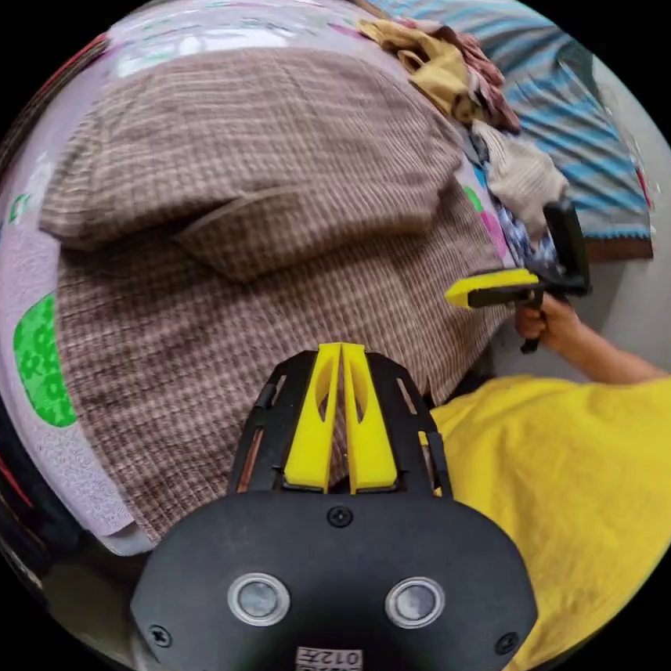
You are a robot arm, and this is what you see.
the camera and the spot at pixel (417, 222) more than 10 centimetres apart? yep
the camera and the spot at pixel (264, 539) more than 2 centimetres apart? yep
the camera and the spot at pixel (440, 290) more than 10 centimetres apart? yep
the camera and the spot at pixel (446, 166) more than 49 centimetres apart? nope
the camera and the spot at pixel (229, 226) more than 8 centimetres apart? yep
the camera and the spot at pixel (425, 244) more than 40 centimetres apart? nope
